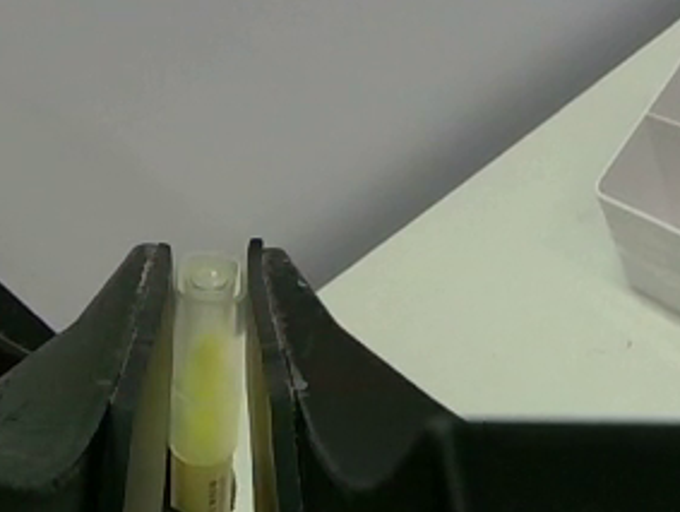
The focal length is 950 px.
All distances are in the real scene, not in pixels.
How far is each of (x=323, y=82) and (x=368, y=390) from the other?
0.57m

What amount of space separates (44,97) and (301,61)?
17.7 centimetres

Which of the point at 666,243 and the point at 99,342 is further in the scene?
the point at 666,243

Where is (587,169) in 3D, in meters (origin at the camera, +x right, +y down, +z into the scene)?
(0.165, -0.060, 0.667)

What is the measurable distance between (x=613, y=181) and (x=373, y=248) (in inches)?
9.01

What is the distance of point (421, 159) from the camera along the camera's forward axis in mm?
720

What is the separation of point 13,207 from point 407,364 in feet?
0.85

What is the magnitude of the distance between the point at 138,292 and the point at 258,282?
0.02 meters

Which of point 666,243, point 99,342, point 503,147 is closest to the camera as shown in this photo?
point 99,342

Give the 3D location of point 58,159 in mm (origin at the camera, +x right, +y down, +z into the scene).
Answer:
(-174, -59, 568)

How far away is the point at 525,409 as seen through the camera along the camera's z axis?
53.9 centimetres

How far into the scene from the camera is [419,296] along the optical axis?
2.080ft

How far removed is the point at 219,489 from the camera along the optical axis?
0.17 m

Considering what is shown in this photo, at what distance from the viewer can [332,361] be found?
98 millimetres

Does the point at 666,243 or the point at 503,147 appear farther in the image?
the point at 503,147

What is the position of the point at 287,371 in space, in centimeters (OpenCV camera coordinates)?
(-0.5, 1.1, 9.5)

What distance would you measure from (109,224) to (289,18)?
7.07 inches

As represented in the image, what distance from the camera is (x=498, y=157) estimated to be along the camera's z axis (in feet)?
2.50

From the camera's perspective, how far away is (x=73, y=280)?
0.61 meters

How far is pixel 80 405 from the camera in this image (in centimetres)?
8.5

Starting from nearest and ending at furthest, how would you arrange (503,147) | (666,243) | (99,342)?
(99,342)
(666,243)
(503,147)

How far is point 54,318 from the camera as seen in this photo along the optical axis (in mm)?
611
